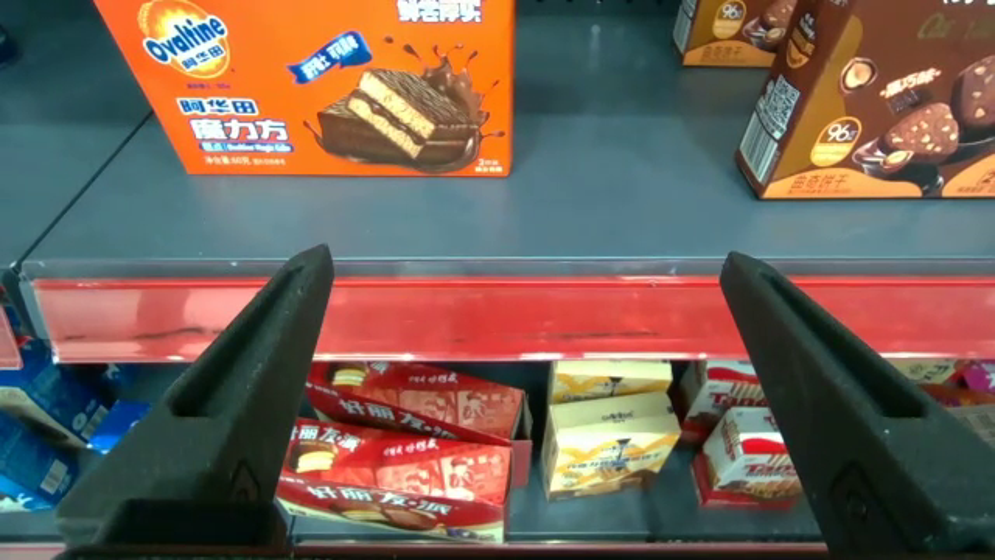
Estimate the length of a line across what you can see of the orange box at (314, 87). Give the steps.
Real span: about 19.3 cm
Opposite edges: (143, 87), (512, 87)
Span in pixels = 512 - 143 = 369 px
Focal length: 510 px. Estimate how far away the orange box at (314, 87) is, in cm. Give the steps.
Distance = focal length * real span / span in pixels = 510 * 19.3 / 369 = 26.7 cm
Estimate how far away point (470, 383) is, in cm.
55.3
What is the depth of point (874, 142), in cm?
23.9
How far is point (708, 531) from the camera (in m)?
0.557
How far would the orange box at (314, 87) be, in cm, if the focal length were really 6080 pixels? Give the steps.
Distance = focal length * real span / span in pixels = 6080 * 19.3 / 369 = 318.0 cm
